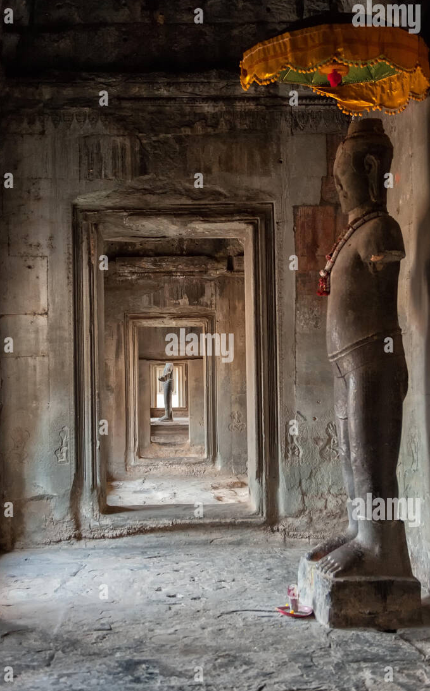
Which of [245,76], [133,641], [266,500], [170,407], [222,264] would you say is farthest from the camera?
[170,407]

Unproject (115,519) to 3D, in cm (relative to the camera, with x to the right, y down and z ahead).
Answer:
(-95, 167, 660)

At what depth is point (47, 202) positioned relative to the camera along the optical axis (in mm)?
6635

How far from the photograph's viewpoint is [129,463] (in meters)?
11.9

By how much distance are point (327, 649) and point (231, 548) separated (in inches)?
100

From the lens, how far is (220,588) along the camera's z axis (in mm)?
5168

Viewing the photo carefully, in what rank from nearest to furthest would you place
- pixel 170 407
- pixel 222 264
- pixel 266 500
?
pixel 266 500 < pixel 222 264 < pixel 170 407

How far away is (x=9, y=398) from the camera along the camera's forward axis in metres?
6.50

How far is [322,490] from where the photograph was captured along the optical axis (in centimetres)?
658

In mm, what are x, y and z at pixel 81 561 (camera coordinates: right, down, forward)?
(-1155, 1869, 5952)

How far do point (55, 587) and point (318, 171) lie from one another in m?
4.42

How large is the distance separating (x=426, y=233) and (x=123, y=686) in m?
3.54

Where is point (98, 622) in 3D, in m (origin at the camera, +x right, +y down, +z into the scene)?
(-0.75, 1.78, 4.41)

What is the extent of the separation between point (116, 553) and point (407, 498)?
261cm

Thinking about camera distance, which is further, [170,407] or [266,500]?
[170,407]

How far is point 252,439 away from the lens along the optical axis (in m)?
7.05

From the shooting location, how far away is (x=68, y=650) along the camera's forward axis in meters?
3.93

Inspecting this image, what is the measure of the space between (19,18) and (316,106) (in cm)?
289

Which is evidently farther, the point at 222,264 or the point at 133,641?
the point at 222,264

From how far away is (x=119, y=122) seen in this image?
6.70 m

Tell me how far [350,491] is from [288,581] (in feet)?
3.61

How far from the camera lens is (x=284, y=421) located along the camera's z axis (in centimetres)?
665

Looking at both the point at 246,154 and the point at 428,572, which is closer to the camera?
the point at 428,572
